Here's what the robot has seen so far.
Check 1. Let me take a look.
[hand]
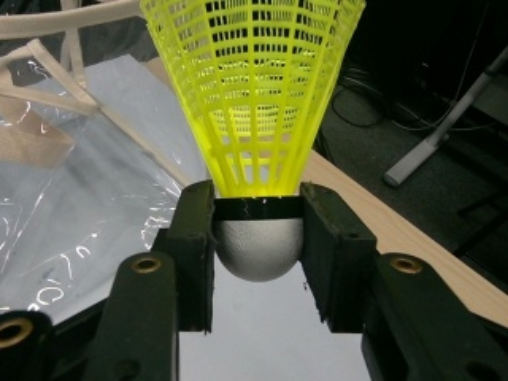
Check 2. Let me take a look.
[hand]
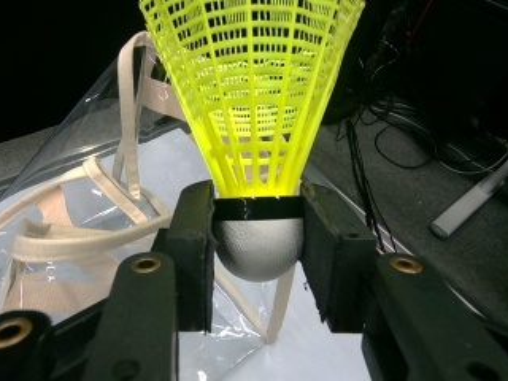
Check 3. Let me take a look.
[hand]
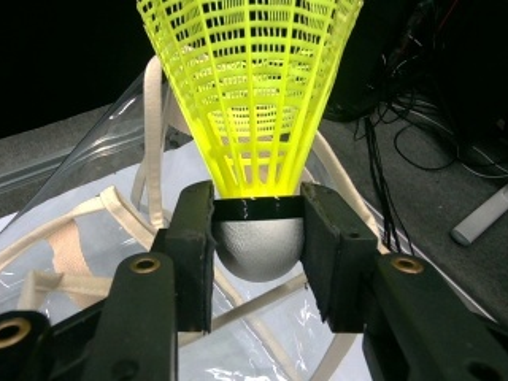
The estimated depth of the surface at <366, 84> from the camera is 5.0ft.
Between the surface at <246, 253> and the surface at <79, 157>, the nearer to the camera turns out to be the surface at <246, 253>.
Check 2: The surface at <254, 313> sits 1.1ft from the camera.
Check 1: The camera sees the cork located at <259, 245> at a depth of 0.3ft.
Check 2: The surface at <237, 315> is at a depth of 1.1ft.
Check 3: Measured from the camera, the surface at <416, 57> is 5.4ft away.
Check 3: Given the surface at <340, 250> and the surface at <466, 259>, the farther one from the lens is the surface at <466, 259>.
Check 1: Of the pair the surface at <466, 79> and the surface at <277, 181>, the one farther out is the surface at <466, 79>.
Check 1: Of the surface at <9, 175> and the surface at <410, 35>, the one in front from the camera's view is the surface at <9, 175>.
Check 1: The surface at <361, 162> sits 4.7ft from the camera.
